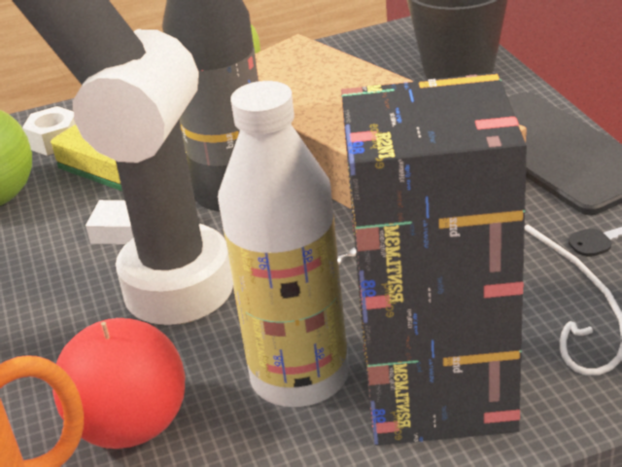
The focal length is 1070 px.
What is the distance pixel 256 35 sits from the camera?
0.908 meters

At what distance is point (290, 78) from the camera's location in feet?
2.763

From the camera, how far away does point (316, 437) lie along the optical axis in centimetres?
59.2

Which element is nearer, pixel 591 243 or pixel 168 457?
pixel 168 457

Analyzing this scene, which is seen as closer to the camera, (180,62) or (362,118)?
(362,118)

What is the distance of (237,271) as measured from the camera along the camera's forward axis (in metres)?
0.571

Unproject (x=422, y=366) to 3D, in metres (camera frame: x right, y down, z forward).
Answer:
(0.057, 0.068, 0.549)

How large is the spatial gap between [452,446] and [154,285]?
210 millimetres

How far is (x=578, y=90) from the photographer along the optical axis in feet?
7.379

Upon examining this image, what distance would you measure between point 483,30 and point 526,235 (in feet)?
0.718

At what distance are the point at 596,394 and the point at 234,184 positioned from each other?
0.773ft

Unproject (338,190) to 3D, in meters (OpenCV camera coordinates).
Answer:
(0.020, -0.031, 0.769)

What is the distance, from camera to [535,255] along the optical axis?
705 millimetres

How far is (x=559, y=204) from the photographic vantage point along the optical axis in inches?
29.48

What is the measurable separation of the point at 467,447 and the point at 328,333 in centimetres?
9.7

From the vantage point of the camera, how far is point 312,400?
0.612 meters

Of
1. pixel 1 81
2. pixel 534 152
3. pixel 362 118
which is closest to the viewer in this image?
pixel 362 118
